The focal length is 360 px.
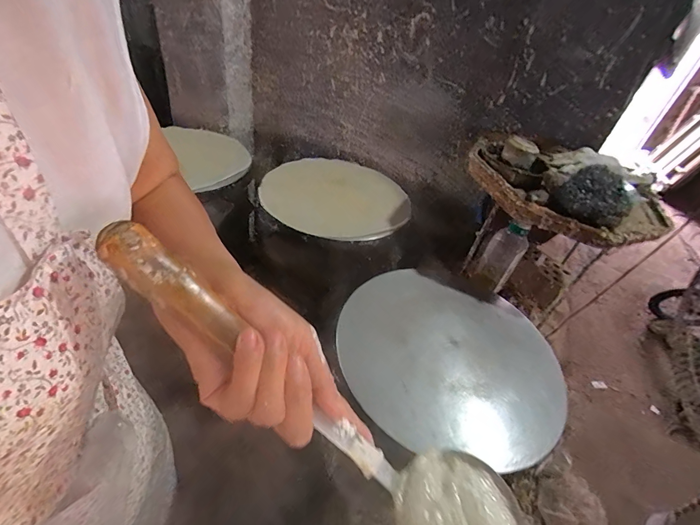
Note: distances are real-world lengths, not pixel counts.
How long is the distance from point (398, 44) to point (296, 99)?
37.7cm

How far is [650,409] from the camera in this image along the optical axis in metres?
1.911

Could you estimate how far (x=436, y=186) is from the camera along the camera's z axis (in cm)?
111.7

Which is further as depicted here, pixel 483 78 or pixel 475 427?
pixel 483 78

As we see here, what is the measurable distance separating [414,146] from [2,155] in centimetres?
103.1

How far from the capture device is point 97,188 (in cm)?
21.1

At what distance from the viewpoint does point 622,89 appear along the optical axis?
0.760 metres

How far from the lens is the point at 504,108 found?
2.999 feet

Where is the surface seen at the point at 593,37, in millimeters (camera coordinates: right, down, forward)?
(519, -481, 763)

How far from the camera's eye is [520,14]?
2.598 ft

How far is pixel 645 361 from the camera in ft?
6.808

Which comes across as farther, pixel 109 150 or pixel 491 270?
pixel 491 270

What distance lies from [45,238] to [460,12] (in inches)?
39.21

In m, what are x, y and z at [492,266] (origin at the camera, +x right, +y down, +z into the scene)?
(0.342, 0.010, 0.857)

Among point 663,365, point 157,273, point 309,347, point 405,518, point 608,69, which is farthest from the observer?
point 663,365

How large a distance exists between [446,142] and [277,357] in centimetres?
97.0

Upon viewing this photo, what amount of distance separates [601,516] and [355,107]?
5.157 feet

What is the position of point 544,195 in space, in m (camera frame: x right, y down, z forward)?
(0.358, -0.123, 0.657)

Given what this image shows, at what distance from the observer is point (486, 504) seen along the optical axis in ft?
0.909

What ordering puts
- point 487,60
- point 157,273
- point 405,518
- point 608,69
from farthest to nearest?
point 487,60, point 608,69, point 405,518, point 157,273

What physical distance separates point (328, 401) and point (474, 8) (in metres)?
0.980

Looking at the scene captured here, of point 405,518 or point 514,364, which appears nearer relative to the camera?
point 405,518

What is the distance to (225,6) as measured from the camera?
38.49 inches
